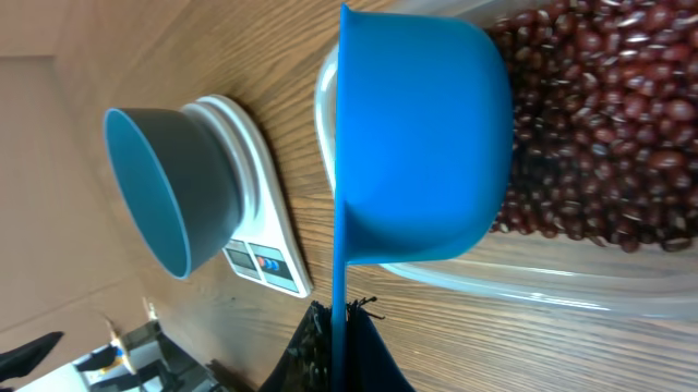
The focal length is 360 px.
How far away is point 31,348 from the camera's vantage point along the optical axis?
1.173ft

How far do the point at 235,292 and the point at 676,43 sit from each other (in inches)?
21.31

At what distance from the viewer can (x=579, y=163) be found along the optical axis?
133mm

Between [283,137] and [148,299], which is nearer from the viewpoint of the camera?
[283,137]

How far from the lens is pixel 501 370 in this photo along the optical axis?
241mm

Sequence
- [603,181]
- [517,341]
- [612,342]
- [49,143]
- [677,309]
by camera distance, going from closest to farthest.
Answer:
[603,181], [677,309], [612,342], [517,341], [49,143]

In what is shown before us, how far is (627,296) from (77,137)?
118.9 centimetres

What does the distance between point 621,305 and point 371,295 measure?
0.18 metres

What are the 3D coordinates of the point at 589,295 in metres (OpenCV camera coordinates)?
(0.129, 0.053, 0.185)

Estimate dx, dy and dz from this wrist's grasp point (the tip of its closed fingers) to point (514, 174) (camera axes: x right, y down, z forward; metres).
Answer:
(0.074, -0.044, 0.061)

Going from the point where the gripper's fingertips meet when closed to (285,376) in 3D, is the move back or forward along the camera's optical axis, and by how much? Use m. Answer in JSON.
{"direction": "back", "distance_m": 0.036}

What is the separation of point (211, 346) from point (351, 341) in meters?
0.77

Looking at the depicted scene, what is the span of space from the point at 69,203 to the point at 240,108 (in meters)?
0.90

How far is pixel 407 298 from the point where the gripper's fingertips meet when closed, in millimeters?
199

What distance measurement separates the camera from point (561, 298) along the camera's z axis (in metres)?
0.20

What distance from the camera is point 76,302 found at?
95.8cm

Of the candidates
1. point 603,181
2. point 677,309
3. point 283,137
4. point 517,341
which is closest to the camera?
point 603,181

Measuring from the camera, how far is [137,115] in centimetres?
28.4

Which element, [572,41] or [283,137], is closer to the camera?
[572,41]

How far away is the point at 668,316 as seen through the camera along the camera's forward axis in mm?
164

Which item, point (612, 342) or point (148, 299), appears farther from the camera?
point (148, 299)

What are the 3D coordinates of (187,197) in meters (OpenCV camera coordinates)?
(-0.124, 0.002, 0.274)

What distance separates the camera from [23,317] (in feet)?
2.89

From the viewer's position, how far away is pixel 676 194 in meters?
0.11

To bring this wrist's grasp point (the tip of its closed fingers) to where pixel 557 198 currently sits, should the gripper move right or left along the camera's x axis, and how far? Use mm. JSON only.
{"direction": "right", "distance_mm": 86}

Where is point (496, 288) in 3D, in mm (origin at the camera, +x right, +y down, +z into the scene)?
(95, 59, 222)

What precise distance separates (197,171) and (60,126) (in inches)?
36.10
